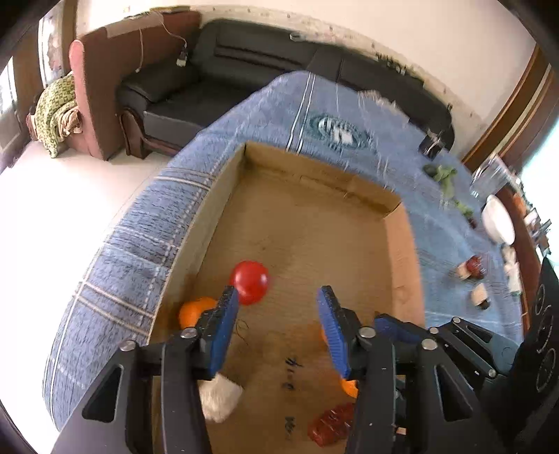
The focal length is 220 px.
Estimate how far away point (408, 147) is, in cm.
42.1
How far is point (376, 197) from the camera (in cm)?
23.7
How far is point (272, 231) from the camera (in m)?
0.201
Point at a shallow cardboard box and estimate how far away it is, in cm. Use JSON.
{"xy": [402, 251], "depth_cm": 20.9}
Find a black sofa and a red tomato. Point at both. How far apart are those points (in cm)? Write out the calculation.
Black sofa: at (280, 70), depth ~ 98.9 cm
Red tomato: at (251, 282), depth ~ 14.4 cm
Gap in the image plane ~ 100.0 cm
Depth gap = 98.9 - 14.4 = 84.5 cm
Total distance = sqrt(gap in the image plane**2 + depth gap**2) = sqrt(100.0**2 + 84.5**2) = 130.9 cm
